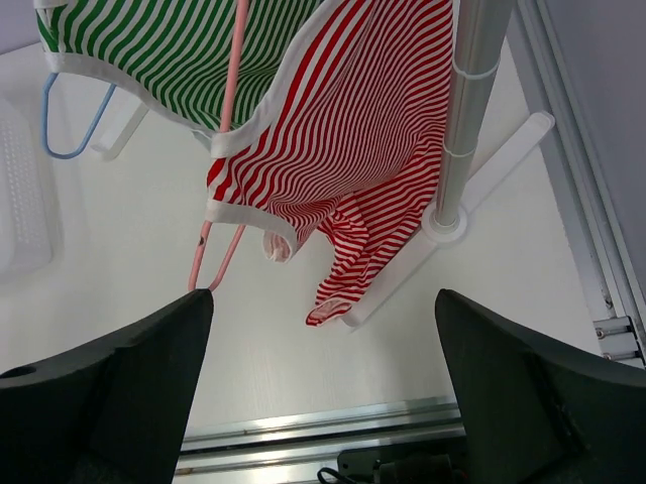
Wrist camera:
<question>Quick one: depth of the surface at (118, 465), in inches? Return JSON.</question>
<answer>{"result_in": 3.3}</answer>
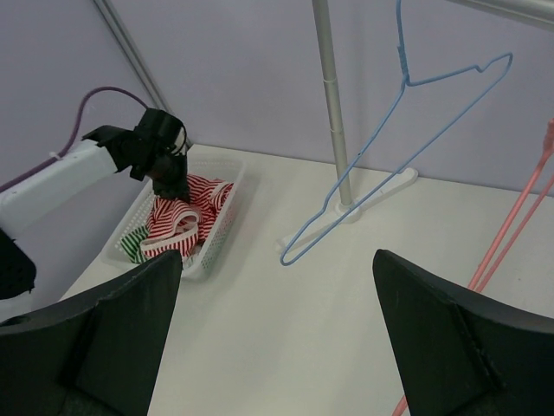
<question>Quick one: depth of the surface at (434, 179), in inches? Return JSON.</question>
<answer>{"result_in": 30.8}</answer>
